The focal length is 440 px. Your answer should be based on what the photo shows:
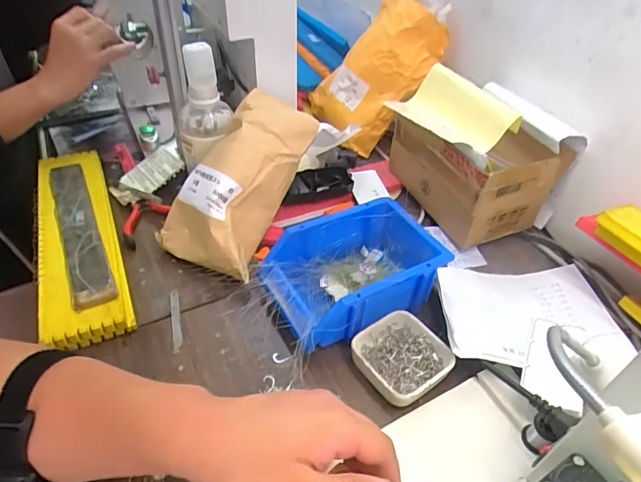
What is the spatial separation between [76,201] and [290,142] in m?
0.291

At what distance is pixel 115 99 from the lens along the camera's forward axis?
0.828m

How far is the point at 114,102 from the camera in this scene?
82.1 centimetres

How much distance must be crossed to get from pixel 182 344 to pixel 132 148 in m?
0.418

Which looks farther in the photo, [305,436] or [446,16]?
[446,16]

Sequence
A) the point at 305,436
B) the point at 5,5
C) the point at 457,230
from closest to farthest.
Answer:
the point at 305,436
the point at 457,230
the point at 5,5

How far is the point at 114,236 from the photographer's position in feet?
1.833

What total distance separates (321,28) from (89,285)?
630 millimetres

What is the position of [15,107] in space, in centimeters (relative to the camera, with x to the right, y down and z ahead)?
(-42.1, -18.4, 61.3)

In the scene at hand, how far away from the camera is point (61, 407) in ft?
0.950

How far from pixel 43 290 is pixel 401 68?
0.577 metres

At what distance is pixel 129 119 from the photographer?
30.79 inches

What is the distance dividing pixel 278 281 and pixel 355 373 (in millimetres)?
124

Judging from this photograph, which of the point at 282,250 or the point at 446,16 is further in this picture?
the point at 446,16

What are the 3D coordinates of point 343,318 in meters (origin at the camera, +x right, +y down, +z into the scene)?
(0.022, 0.074, 0.426)

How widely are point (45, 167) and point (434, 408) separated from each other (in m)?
0.610

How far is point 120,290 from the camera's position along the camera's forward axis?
1.600 feet

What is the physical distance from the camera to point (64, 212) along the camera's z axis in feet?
1.856

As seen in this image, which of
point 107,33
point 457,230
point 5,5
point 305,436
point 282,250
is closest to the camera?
point 305,436

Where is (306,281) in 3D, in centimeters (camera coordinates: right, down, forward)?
(-1.5, 4.5, 49.2)

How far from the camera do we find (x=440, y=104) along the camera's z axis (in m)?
0.570

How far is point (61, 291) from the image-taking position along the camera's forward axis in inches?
18.89
